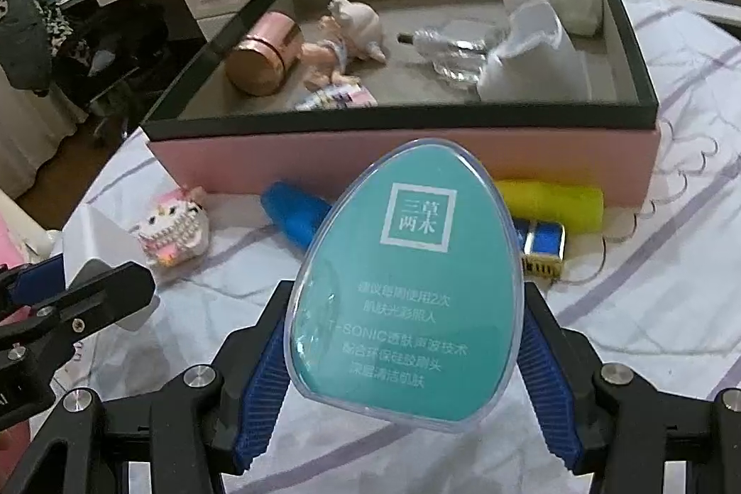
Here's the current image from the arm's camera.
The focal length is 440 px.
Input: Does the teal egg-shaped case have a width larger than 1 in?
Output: yep
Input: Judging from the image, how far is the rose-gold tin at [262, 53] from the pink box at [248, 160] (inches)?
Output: 3.9 in
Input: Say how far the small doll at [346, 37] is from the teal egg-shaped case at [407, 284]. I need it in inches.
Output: 9.1 in
